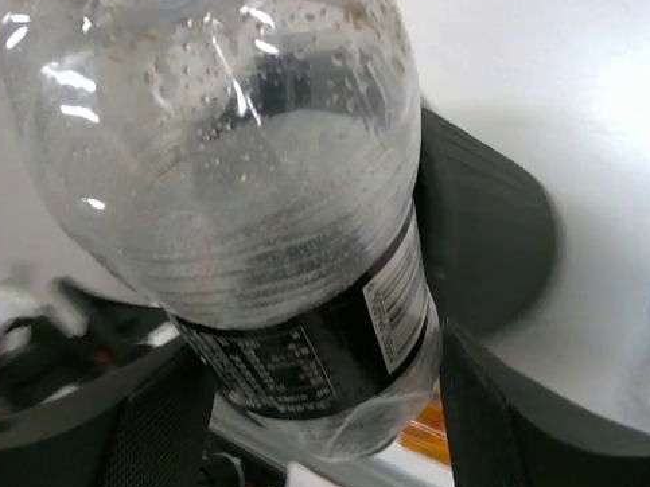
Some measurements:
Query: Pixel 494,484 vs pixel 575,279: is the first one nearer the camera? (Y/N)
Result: Y
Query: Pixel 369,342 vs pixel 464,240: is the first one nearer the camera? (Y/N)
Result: Y
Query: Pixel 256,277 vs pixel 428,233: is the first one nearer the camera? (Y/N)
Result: Y
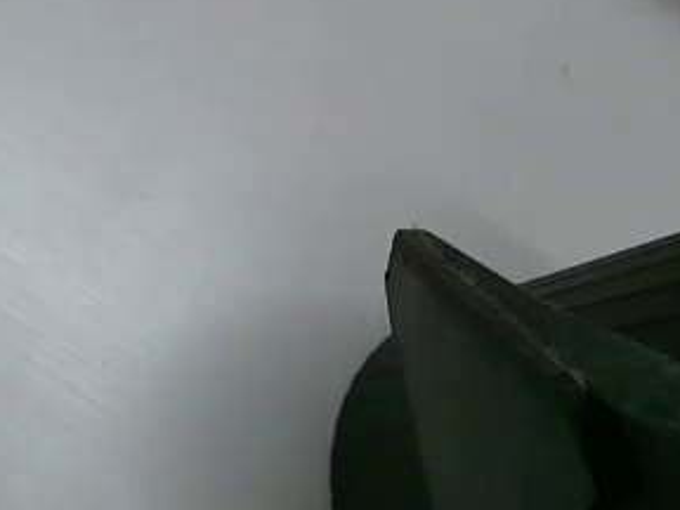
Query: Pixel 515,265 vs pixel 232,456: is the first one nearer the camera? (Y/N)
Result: N
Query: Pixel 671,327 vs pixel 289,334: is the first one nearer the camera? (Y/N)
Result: Y
